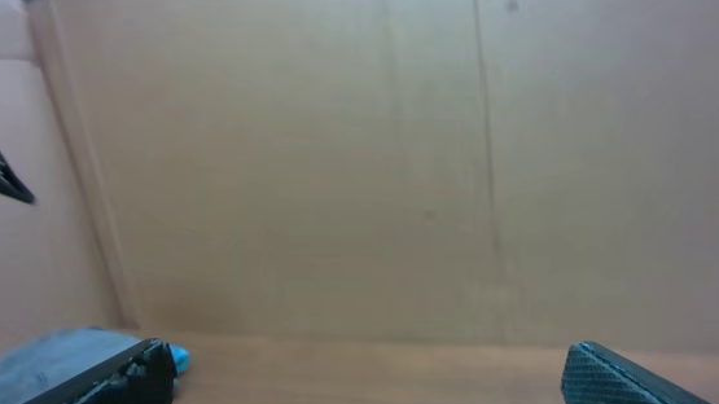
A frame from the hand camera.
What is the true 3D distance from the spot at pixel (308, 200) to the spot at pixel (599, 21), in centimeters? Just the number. 50.1
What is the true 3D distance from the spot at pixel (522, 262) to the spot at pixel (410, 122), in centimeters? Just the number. 26.8
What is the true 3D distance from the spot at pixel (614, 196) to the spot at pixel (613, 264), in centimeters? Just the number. 9.4
